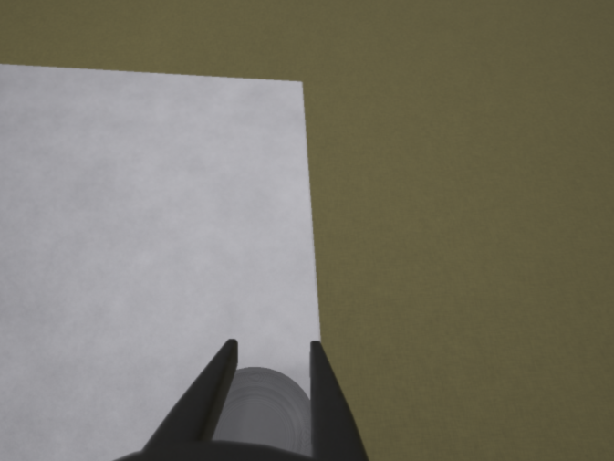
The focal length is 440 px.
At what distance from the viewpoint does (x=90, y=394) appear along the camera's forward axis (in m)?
0.309

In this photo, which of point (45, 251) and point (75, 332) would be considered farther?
point (45, 251)

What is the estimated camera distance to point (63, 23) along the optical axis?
1.760 metres

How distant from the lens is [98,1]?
188.1 centimetres

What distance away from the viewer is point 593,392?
1099 millimetres

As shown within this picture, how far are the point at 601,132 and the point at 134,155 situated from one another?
1.846 meters

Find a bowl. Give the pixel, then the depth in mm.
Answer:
[266, 412], 312 mm

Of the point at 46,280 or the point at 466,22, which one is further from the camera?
the point at 466,22

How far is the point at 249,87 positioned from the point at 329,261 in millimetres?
764

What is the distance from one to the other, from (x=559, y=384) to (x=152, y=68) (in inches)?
64.66

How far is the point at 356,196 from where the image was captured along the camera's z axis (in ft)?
4.552

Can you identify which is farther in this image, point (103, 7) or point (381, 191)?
point (103, 7)

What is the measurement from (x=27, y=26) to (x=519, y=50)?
2081mm

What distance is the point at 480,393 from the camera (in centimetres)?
106.5

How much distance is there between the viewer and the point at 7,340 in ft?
1.064

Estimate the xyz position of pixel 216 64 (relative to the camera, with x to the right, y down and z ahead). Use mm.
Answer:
(-351, -645, 1709)

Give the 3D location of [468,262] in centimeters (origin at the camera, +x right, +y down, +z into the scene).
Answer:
(46.4, 9.1, 128.7)

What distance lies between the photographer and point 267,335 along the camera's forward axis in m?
0.350
